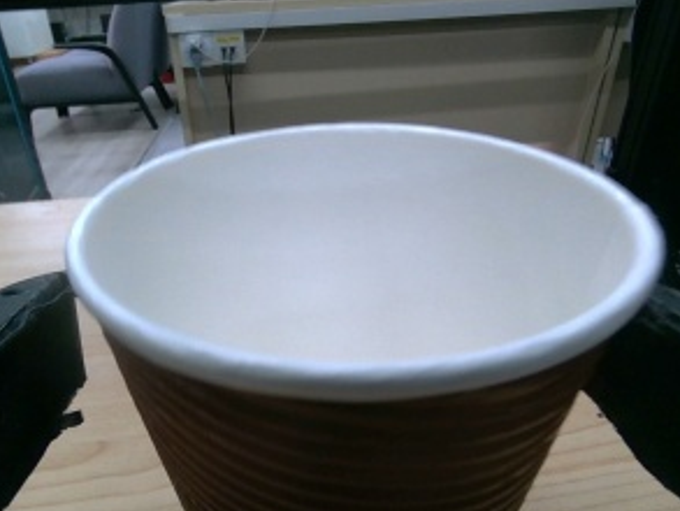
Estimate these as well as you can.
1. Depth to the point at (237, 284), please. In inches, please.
Estimated at 4.8 in.
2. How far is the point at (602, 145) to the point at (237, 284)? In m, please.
About 1.624 m, straight-line.
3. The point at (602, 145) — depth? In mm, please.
I'd estimate 1518 mm.
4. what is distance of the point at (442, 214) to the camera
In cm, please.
It's roughly 12.2 cm from the lens.
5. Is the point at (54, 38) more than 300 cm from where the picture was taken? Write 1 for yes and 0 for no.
1
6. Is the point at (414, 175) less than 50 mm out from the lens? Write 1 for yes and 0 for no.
0
